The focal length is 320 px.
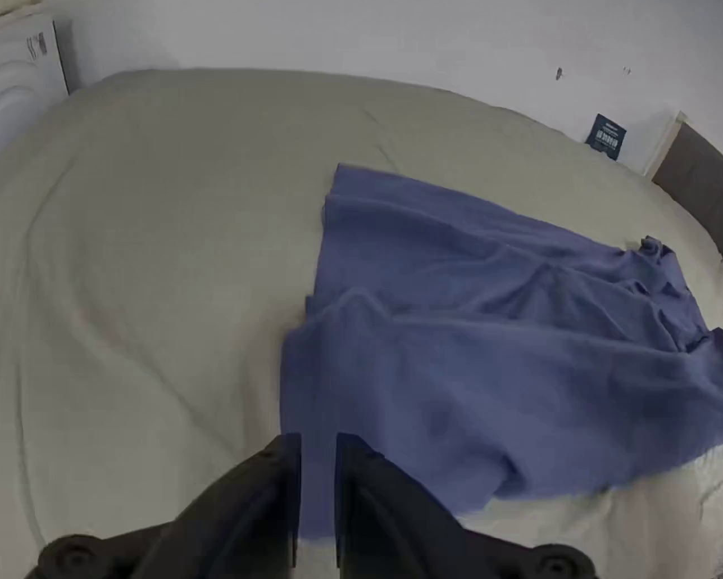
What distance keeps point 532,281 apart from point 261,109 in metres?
0.471

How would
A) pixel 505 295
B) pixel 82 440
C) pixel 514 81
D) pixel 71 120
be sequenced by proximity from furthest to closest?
pixel 514 81
pixel 71 120
pixel 505 295
pixel 82 440

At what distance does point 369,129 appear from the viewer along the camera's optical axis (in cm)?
45.6

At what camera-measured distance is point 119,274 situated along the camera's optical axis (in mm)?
205

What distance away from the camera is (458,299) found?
247 millimetres

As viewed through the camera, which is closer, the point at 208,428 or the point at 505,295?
the point at 208,428

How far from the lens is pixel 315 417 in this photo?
170 millimetres

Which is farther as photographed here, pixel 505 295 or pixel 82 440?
pixel 505 295

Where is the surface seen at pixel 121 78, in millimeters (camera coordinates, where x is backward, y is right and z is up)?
(-607, -666, 630)

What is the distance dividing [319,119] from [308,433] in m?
0.453

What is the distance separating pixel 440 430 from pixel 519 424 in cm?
6.2

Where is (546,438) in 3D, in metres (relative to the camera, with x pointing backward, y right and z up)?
(-0.187, 0.134, -0.102)

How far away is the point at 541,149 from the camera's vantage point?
2.004 ft

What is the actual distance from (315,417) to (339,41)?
0.956 m

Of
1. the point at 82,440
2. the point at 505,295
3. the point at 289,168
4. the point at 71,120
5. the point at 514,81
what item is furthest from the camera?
the point at 514,81

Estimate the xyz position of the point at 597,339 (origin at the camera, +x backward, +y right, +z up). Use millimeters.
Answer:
(-242, 219, -42)

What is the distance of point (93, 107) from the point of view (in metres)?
0.452

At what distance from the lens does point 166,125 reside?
1.272 ft

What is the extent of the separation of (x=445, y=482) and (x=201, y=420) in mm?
147

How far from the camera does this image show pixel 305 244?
260 mm

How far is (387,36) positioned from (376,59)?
81 mm

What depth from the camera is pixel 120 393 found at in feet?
0.496
